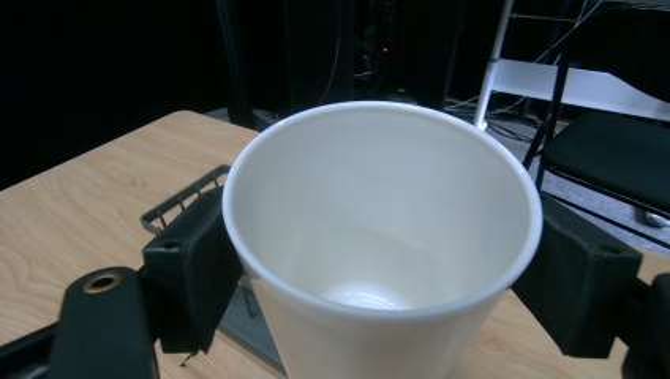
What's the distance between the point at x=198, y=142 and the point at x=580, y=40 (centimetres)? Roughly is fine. 80 cm
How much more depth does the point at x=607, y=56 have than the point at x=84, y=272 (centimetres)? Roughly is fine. 37 cm
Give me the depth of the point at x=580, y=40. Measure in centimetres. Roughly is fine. 73 cm
